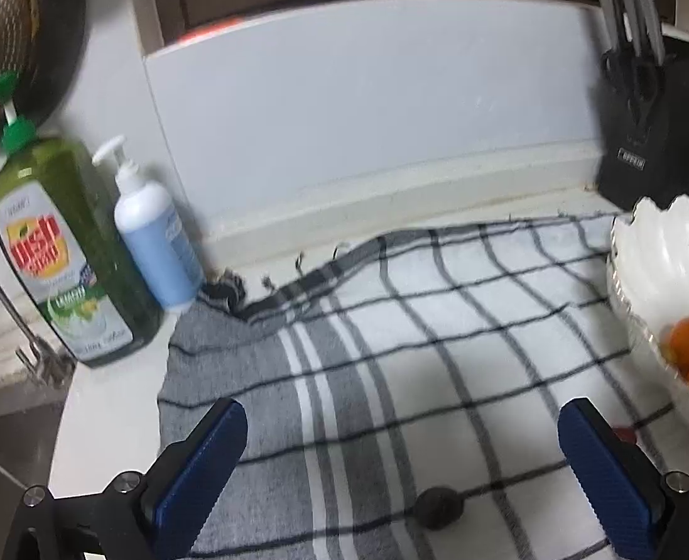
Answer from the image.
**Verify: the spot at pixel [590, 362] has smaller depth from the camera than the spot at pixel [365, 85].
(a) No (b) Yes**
(b) Yes

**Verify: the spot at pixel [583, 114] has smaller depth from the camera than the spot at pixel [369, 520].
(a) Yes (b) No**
(b) No

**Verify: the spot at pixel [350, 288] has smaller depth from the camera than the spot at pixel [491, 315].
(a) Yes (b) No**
(b) No

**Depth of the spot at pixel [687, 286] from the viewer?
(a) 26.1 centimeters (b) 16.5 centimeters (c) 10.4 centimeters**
(a) 26.1 centimeters

